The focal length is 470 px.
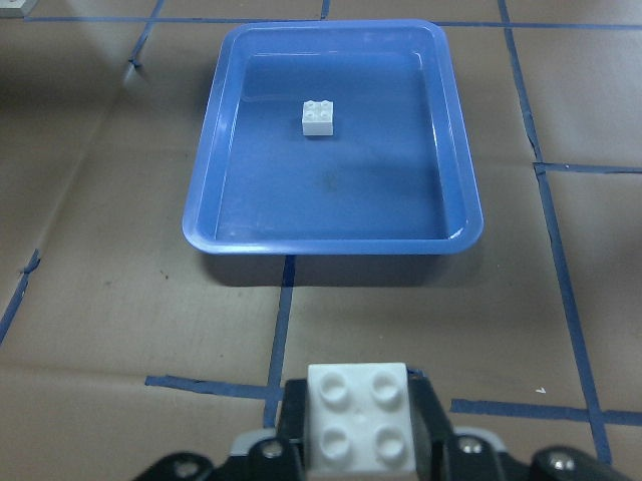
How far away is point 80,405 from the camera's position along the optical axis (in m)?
0.361

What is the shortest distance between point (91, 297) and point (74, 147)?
0.199m

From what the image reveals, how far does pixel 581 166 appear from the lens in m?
0.471

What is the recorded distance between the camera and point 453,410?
0.345 metres

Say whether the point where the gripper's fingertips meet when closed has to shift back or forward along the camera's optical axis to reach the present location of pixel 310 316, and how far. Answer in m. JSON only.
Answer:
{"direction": "forward", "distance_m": 0.232}

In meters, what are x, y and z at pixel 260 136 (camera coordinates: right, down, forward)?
(-0.069, -0.114, 0.513)

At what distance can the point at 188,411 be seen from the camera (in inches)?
13.95

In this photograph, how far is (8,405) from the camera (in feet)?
1.191

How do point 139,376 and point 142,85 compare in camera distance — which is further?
point 142,85

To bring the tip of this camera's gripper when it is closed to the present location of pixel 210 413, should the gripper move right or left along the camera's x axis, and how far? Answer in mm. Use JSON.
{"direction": "left", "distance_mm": 97}

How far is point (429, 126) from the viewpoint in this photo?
50.9 cm

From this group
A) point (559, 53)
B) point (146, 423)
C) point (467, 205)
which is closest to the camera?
point (146, 423)

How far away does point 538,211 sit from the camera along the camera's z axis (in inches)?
17.37

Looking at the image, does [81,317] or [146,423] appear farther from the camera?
[81,317]

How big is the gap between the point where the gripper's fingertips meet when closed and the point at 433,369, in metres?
0.220

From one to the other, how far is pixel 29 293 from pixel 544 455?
0.442 metres

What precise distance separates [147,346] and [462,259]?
0.280m

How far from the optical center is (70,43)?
0.629 meters

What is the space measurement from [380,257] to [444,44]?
28.4cm

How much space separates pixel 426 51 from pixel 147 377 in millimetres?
470

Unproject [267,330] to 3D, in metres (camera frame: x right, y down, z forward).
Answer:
(-0.046, 0.074, 0.387)

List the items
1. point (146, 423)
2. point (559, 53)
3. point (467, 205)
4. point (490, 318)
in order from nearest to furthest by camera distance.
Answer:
point (146, 423), point (490, 318), point (467, 205), point (559, 53)

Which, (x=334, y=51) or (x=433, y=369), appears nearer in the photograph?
(x=433, y=369)

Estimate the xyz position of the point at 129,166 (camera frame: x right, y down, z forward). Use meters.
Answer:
(-0.206, -0.079, 0.498)

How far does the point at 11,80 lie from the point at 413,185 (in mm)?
525

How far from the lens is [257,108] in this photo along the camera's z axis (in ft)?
1.769

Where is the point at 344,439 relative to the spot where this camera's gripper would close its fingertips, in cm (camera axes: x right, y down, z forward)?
(-0.5, 0.1, -2.2)
